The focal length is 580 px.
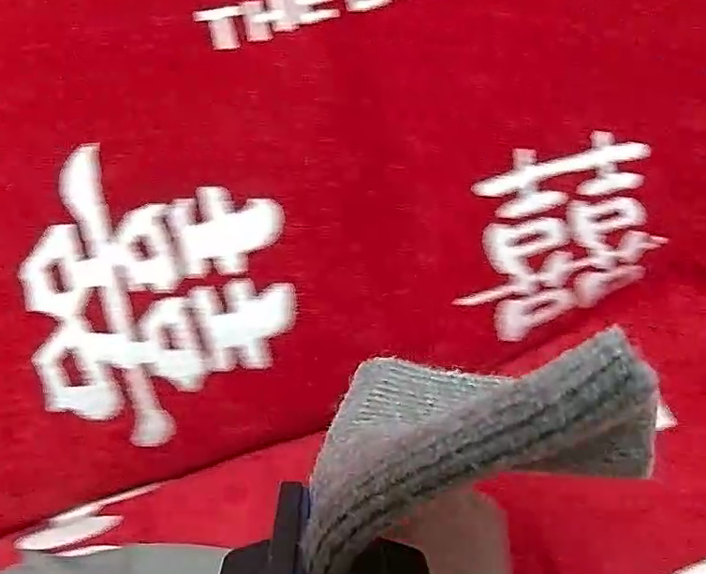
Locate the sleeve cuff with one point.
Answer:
(484, 428)

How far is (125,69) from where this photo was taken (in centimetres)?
36.5

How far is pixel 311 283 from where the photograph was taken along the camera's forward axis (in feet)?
1.314

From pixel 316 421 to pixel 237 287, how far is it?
124mm

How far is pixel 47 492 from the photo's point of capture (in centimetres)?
39.5

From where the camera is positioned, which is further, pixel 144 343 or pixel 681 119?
pixel 681 119

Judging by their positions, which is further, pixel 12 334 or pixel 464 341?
pixel 464 341

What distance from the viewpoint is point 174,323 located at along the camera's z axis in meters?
0.376

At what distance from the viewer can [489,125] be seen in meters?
0.410

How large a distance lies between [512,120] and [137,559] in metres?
0.412

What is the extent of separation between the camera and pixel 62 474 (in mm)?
389

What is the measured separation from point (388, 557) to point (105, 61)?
38.6 cm

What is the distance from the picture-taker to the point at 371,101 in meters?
0.401

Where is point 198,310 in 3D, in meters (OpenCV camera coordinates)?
(-0.104, 0.015, 0.379)

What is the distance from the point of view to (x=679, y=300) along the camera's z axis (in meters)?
0.445

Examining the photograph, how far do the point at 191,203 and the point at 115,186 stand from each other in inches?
2.15

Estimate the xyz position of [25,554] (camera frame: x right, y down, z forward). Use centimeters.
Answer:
(-25.5, 20.3, 36.1)
